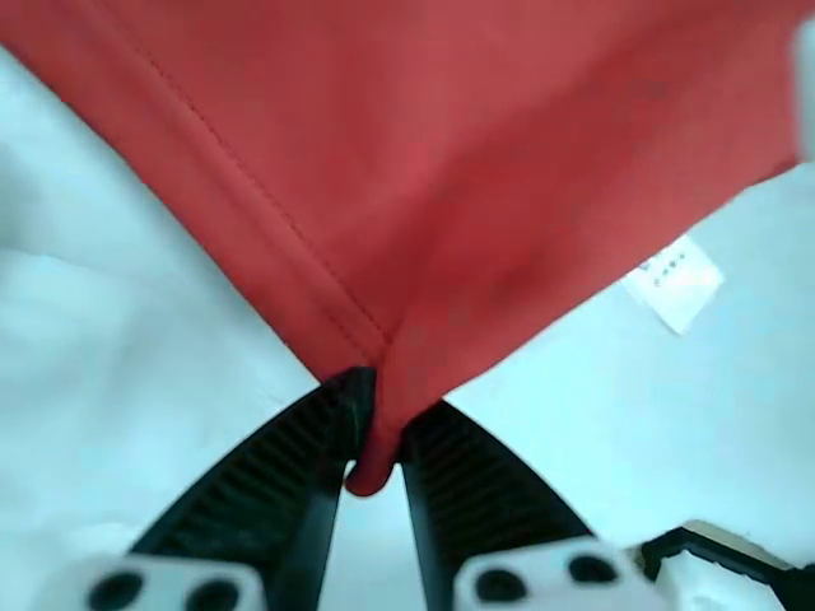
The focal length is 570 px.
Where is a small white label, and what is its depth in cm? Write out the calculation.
Pixel: (673, 283)
Endpoints: (651, 309), (702, 249)
Apparent span = √((702 − 651)² + (309 − 249)²) = 79 px
True span ≈ 2.2 cm
Depth = focal length × true span ÷ apparent span = 570 × 2.2 ÷ 79 = 15.9 cm
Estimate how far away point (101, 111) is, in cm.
13.2
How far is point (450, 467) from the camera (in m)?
0.099
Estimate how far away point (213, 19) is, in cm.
12.8
